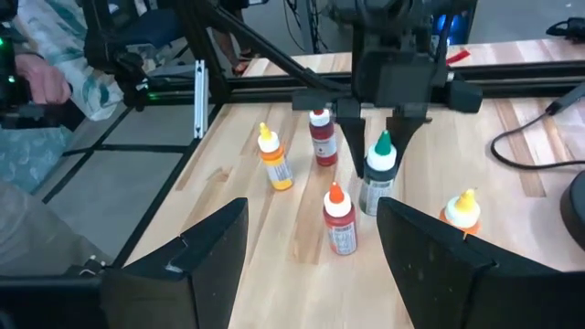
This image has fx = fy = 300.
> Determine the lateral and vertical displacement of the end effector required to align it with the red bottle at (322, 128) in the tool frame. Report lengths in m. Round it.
Right 0.03 metres, down 0.05 metres.
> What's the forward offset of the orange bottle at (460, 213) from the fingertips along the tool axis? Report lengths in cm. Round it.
14 centimetres.
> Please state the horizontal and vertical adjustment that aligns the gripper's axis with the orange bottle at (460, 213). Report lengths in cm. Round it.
Right 14 centimetres, down 8 centimetres.
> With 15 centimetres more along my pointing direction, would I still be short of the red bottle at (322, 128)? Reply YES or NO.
YES.
